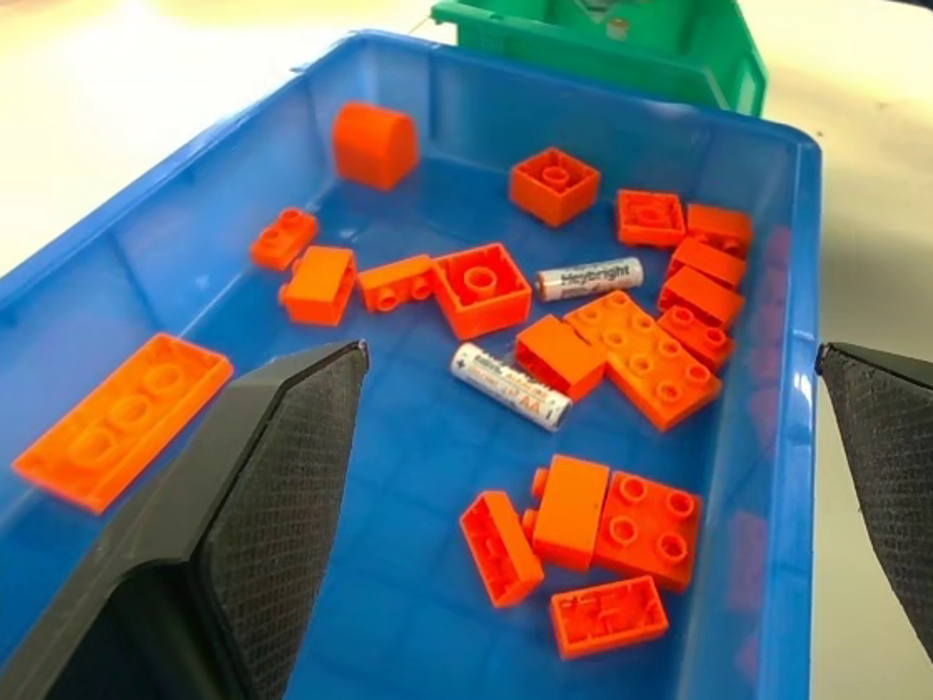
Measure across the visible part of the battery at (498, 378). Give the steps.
Physical size ≈ 4.6 cm
Edge pixels: (456, 354), (563, 416)
Apparent size = √((563 − 456)² + (416 − 354)²) = 124 px
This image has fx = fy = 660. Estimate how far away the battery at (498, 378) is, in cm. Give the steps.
Distance from the camera = focal length × physical size ÷ apparent size = 660 × 4.6 ÷ 124 = 24.5 cm
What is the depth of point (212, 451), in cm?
6.5
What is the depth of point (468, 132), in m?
0.340
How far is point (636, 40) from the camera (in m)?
0.407
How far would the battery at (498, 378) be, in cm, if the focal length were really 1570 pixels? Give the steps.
Distance from the camera = focal length × physical size ÷ apparent size = 1570 × 4.6 ÷ 124 = 58.2 cm
